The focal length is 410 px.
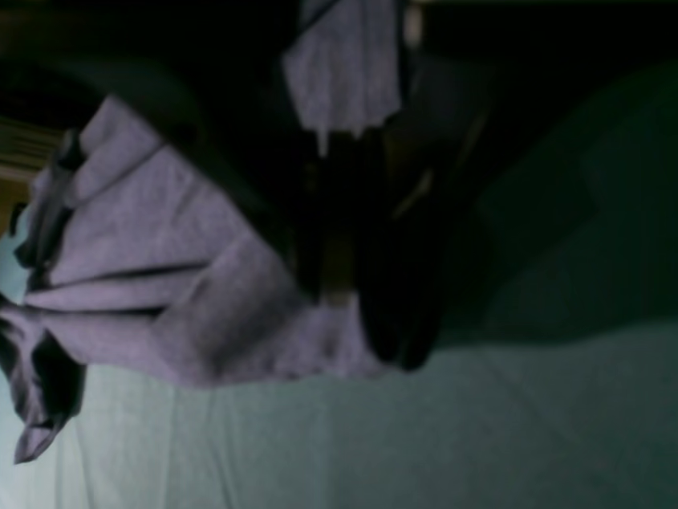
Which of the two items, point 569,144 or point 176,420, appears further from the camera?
point 176,420

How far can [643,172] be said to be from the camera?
0.09 metres

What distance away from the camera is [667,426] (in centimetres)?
8.0

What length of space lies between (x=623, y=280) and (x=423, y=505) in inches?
2.99

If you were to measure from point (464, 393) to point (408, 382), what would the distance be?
1.8cm

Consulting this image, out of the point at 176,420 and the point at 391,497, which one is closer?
the point at 391,497

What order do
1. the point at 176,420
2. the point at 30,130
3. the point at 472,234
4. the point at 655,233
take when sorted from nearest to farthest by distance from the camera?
the point at 655,233 → the point at 472,234 → the point at 176,420 → the point at 30,130

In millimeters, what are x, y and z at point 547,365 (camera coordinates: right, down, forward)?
(48, 25, 96)

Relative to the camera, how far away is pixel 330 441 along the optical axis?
14.2 cm

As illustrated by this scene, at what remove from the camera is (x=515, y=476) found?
9.9 cm

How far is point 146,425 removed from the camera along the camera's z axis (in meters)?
0.25

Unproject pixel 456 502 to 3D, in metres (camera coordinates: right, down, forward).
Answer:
(0.029, 0.062, 0.108)

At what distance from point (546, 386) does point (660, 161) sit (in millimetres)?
54

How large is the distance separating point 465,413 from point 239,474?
0.11 m

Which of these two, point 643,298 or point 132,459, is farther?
point 132,459

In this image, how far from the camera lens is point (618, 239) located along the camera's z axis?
0.293 feet

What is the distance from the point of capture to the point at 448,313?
11.5 centimetres

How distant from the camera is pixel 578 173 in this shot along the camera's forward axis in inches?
3.79

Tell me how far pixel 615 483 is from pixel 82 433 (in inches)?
14.15

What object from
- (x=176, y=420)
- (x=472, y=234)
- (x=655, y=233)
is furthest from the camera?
(x=176, y=420)

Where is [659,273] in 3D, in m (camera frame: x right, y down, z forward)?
(0.064, 0.004, 0.084)

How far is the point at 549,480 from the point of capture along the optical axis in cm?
9.4

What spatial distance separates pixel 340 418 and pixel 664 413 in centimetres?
8.8
